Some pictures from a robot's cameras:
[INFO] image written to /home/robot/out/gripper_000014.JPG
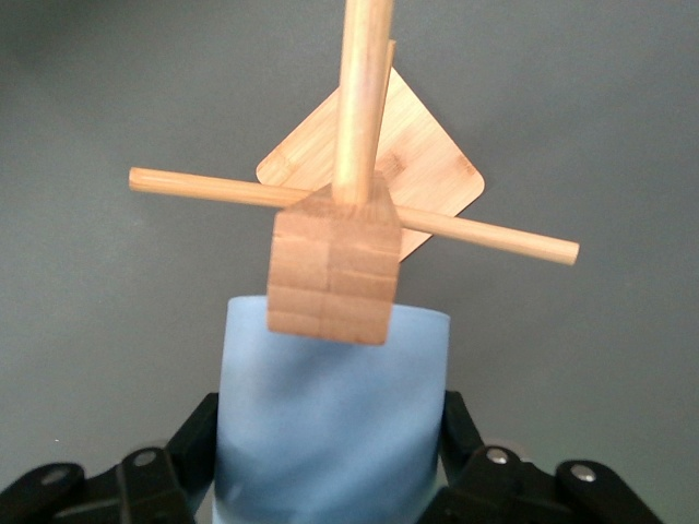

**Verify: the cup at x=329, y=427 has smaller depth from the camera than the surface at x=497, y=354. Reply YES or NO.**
YES

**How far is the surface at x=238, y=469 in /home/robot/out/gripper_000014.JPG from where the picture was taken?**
~11.8 centimeters

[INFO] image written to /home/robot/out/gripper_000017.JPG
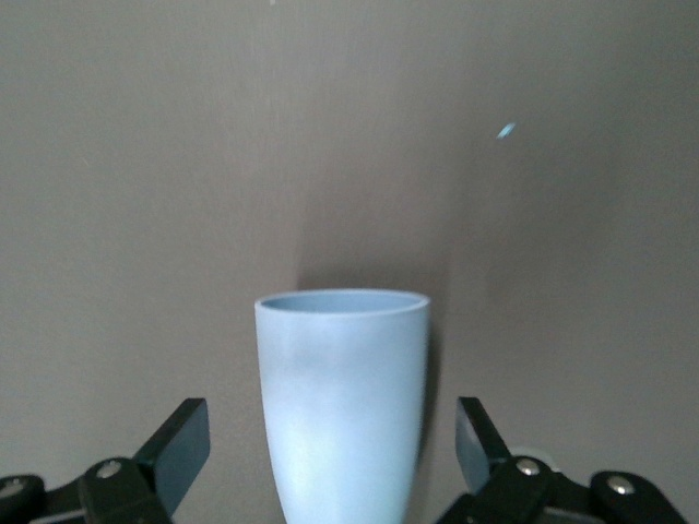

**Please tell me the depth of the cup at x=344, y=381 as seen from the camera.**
~18.3 centimeters

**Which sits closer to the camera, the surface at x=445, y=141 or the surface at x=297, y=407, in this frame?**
the surface at x=297, y=407

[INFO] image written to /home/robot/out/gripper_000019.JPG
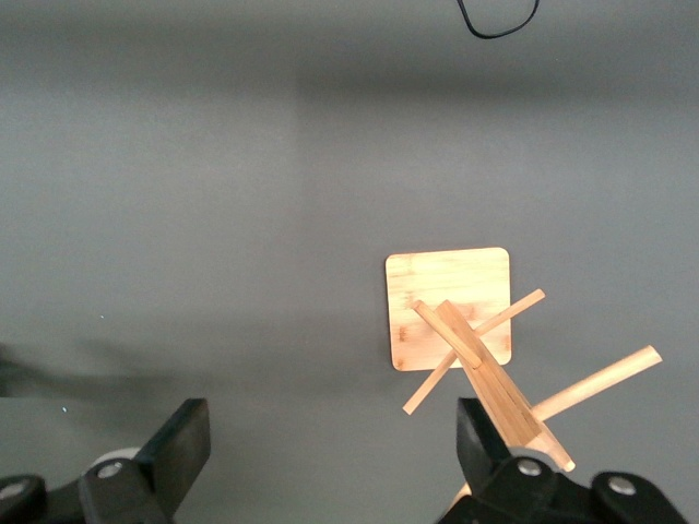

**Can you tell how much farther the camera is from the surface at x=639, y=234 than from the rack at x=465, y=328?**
~10.0 centimeters

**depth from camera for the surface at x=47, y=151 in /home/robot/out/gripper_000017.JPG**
~24.4 centimeters

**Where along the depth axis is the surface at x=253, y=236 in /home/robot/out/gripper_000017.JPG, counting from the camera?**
~23.9 centimeters

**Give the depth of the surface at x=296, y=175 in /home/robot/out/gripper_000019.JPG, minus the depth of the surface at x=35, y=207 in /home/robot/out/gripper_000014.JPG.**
12.3 centimeters

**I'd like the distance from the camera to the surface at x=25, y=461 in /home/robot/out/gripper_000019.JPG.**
~63.0 centimeters

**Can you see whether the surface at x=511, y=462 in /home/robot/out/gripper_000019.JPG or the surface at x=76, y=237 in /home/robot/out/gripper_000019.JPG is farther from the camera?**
the surface at x=76, y=237 in /home/robot/out/gripper_000019.JPG

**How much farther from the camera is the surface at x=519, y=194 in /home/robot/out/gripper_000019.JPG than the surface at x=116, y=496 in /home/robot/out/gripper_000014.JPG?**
45.1 centimeters

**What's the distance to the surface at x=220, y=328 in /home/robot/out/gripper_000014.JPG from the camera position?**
~45.8 centimeters

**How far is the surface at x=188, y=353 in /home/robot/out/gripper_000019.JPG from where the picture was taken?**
~59.8 centimeters

